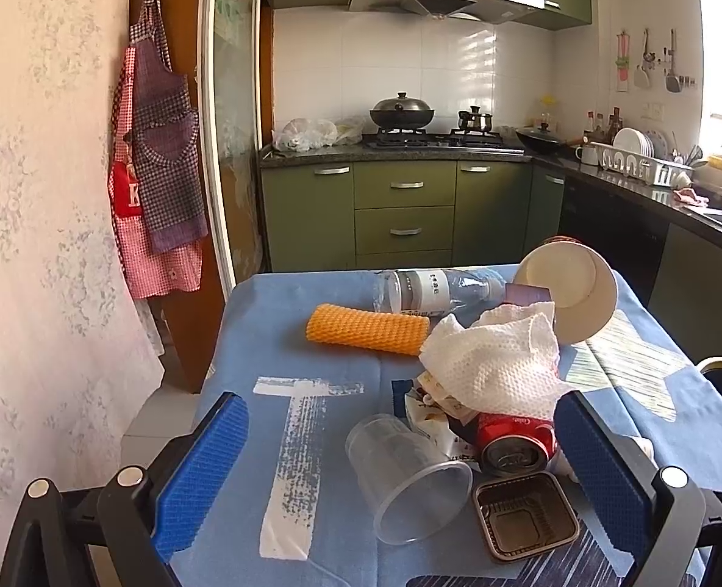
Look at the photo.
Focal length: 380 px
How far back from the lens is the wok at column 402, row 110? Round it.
Close to 62 in.
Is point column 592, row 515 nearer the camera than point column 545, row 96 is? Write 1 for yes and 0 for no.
1
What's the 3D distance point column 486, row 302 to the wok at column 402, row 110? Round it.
54 in or so.
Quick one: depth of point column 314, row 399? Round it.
Approximately 14 in.
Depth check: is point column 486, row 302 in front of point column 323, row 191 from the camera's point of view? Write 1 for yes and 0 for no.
1
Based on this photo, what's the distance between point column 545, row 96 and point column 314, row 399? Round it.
The distance is about 91 in.
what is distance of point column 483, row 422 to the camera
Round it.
It's about 11 in away.
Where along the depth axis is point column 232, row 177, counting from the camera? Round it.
It's about 46 in away.
